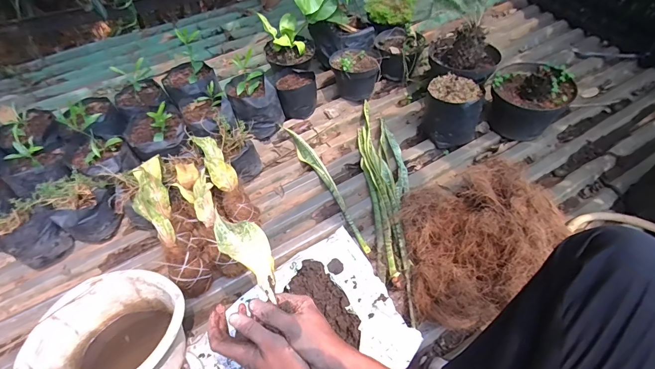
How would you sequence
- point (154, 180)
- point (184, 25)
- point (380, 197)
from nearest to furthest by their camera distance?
point (154, 180)
point (380, 197)
point (184, 25)

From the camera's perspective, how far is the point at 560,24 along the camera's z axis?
1393 millimetres

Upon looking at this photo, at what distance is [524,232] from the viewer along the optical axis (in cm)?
68.2

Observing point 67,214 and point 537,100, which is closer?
point 67,214

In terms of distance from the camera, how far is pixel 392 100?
1.199 meters

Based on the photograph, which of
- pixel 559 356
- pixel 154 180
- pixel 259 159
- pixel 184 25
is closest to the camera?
pixel 559 356

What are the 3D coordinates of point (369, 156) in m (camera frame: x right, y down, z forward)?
(0.122, -0.080, 0.990)

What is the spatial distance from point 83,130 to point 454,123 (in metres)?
0.976

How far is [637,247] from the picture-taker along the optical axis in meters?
0.348

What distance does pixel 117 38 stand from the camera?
152.1 centimetres

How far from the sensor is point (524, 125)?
1.012m

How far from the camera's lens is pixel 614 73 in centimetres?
129.2

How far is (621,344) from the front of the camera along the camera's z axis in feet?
1.162

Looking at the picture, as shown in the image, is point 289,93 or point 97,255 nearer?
point 97,255

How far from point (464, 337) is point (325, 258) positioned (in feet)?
1.081

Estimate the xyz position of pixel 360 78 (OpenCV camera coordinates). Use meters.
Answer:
(0.103, -0.335, 1.079)

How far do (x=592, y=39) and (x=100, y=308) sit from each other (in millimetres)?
1804

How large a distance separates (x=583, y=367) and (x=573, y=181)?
2.370 ft

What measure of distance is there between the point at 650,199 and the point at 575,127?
0.342m

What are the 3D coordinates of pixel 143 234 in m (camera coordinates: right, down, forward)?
(-0.492, 0.133, 0.912)

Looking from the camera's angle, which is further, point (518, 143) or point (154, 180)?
point (518, 143)

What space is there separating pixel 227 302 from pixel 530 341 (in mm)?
627

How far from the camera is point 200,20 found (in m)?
1.543
